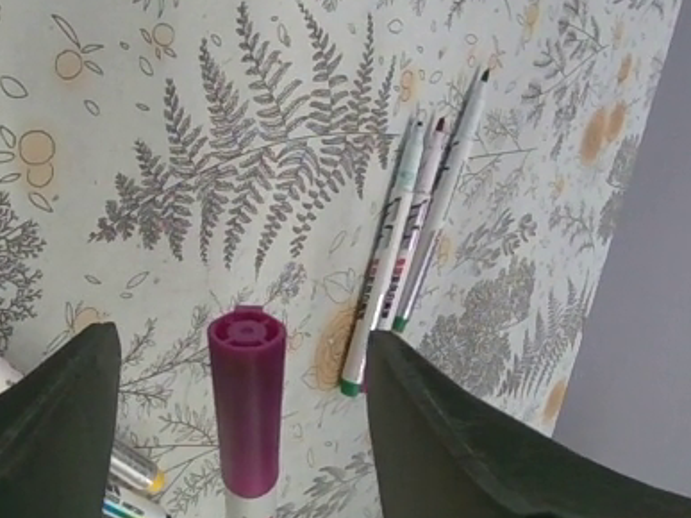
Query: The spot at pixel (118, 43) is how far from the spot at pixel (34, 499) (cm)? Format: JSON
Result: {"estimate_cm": 15.7}
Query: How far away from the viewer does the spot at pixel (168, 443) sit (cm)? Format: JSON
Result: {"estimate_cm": 28.3}
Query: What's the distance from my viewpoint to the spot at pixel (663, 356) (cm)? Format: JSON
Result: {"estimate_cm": 69.5}
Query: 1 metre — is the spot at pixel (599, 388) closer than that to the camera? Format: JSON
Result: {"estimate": true}
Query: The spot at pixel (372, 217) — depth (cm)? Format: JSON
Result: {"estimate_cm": 35.0}
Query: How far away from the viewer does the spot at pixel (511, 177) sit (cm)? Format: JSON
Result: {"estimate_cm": 45.9}
